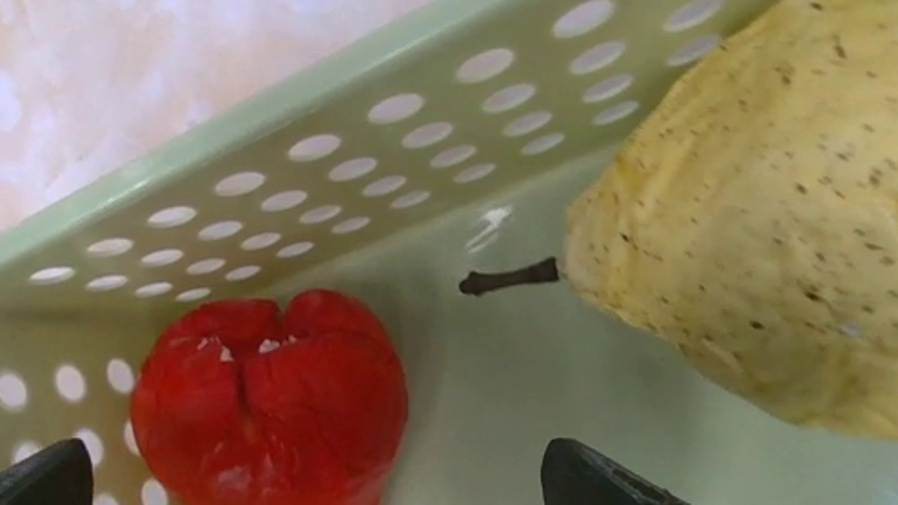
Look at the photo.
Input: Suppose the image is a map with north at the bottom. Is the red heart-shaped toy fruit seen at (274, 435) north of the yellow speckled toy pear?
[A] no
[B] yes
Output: B
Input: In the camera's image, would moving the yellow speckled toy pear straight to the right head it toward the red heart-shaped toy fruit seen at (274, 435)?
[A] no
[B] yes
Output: A
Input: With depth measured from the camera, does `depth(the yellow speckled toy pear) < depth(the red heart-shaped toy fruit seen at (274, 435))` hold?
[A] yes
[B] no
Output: A
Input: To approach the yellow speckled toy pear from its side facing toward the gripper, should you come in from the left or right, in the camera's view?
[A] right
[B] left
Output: B
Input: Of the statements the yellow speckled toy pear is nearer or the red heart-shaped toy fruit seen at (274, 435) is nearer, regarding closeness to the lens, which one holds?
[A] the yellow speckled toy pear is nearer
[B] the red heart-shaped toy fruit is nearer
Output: A
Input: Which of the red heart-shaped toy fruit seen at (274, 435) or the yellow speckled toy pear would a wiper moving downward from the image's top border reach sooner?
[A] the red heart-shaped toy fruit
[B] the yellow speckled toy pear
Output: B
